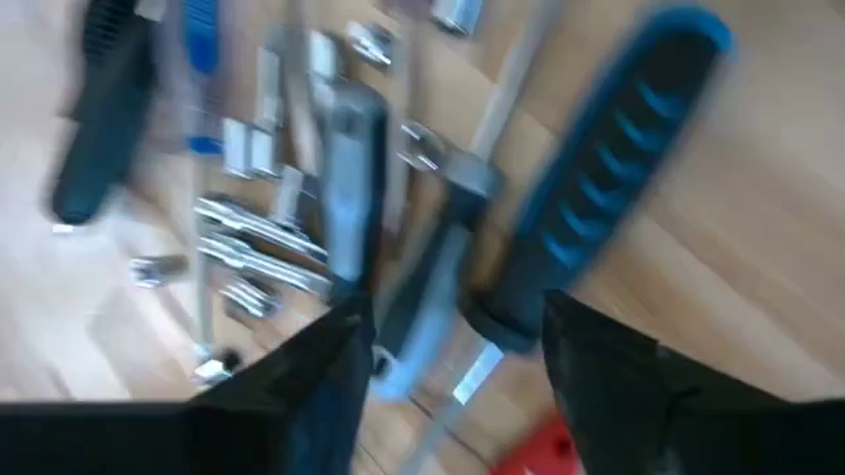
To center the blue-handled screwdriver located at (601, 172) on the tool axis, the gripper moves 5 centimetres to the right and 3 centimetres up.
